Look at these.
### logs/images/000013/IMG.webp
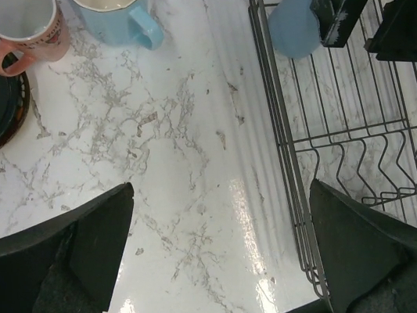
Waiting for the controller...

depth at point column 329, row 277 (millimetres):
120
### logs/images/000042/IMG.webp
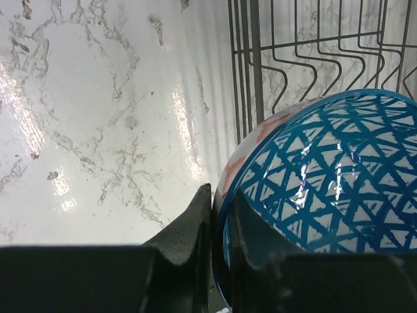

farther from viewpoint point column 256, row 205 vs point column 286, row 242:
point column 256, row 205
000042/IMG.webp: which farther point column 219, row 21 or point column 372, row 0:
point column 372, row 0
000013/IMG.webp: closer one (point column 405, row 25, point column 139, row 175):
point column 405, row 25
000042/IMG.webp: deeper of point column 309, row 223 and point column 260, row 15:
point column 260, row 15
